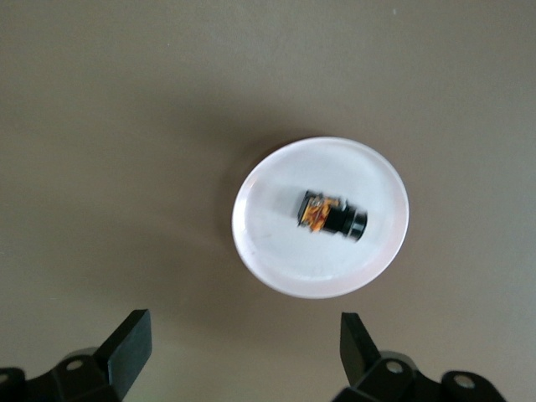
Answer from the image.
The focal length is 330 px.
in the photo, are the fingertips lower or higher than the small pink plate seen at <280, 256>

lower

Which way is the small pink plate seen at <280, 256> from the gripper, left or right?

right

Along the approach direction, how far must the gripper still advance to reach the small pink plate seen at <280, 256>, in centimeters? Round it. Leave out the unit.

21

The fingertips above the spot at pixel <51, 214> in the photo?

no

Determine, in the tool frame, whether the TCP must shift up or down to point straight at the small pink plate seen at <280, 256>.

down

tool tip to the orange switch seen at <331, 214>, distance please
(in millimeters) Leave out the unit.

183

